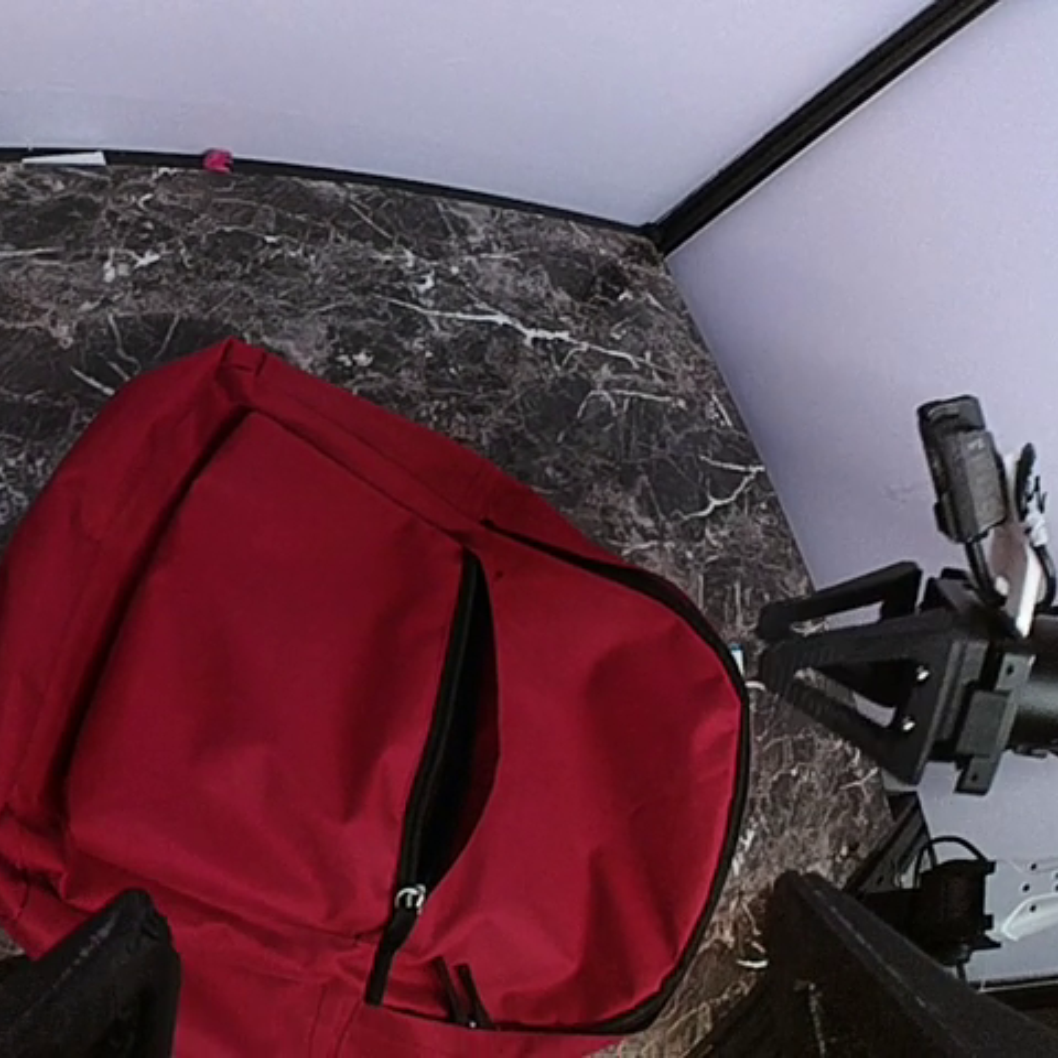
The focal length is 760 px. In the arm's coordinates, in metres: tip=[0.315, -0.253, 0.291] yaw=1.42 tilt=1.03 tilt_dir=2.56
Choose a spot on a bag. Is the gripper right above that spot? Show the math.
Bag: pixel (316, 688)
Spot straight below the gripper: (125, 888)
Gap right in the image ≈ 0.065 m
Gap up in the image ≈ 0.095 m
Image right, in the arm's axes = (cos(yaw), sin(yaw)) = (cos(1.42), sin(1.42)) = (0.150, 0.989)
Image up, in the arm's axes = (-sin(yaw), cos(yaw)) = (-0.989, 0.150)
Move = gap right · image right + gap up · image up = 0.065 · (0.150, 0.989) + 0.095 · (-0.989, 0.150) = (-0.084, 0.079) m
Goal = tip + move = (0.315, -0.253) + (-0.084, 0.079) = (0.231, -0.174) m
Distance to move = √((-0.084)² + 0.079²) = 0.115 m
Lined up (within 0.02 m)? 0.115 ≥ 0.02, so no
